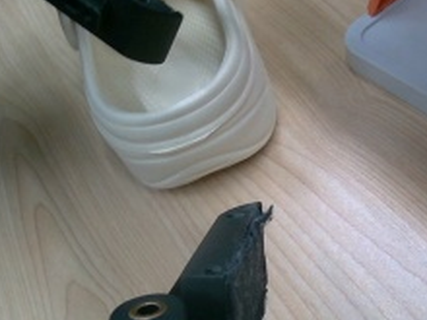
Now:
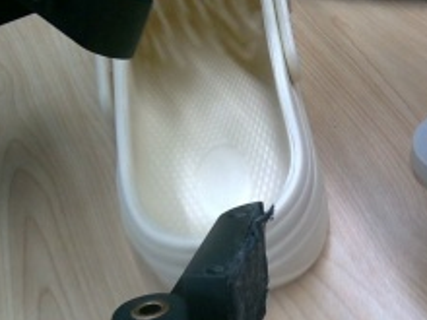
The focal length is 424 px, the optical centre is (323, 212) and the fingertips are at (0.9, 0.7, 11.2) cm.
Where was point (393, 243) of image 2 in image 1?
[333, 123]
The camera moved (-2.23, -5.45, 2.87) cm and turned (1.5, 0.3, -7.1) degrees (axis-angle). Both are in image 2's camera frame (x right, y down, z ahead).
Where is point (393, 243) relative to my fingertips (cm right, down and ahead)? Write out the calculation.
Match in image 1: (333, 123)
Lens distortion: small
With the camera's turn undone = (333, 123) rotated by (-1.5, -0.3, 7.1) degrees = (341, 136)
Parallax in y = 136 − 243 = -107 px
Pixels from centre = 136 − 212 = -76 px
Depth = (focal length × move down − pixels from centre × move ahead) / parallax = (424 × (-5.45) − (-76) × 2.87) / (-107) = (-2310.8 − (-218.12)) / (-107) = -2092.68 / (-107) = 19.6 cm
Right of the camera = (x − centre x) × depth / focal length = (393 − 323) × 19.6 / 424 = 3.2 cm
Down from the camera = (y − centre y) × depth / focal length = (243 − 212) × 19.6 / 424 = 1.4 cm
From the fingertips = (right, down, depth) − fingertips = (3.2, 1.4, 19.6) − (0.9, 0.7, 11.2) = (2.3, 0.7, 8.4) cm
Between the fingers? no
